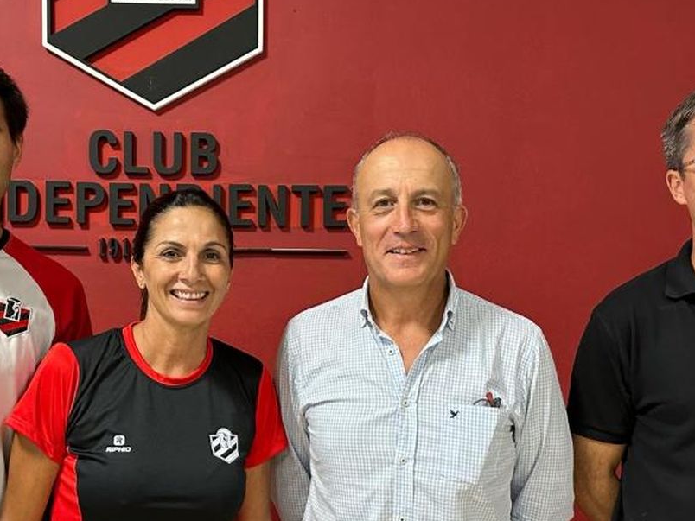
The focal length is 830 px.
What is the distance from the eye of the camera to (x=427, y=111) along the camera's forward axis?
2.24 metres

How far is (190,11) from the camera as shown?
218cm

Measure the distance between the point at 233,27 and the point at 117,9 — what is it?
0.31 metres

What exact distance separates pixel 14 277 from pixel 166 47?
2.80 ft

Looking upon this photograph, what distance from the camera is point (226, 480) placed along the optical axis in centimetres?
151

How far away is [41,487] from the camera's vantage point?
1.48m

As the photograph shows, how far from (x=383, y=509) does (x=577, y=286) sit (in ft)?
3.15

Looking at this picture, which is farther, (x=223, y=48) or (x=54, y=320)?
(x=223, y=48)

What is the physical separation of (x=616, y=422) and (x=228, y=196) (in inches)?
43.5

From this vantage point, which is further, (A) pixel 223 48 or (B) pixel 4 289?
(A) pixel 223 48

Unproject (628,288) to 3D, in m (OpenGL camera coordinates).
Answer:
(0.58, -0.06, -1.77)

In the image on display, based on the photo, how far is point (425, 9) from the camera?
2240mm

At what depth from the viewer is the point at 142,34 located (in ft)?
7.13

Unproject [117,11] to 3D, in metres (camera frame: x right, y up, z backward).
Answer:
(-0.60, 0.65, -2.15)

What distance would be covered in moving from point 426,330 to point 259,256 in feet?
2.10

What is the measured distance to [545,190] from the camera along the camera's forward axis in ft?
7.43

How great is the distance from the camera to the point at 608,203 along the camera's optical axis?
2.27 m

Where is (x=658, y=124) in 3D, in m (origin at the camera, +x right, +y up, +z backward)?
(0.82, 0.36, -2.28)

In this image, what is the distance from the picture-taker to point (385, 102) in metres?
2.23

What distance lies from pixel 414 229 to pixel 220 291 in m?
0.40

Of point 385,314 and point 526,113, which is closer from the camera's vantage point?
point 385,314
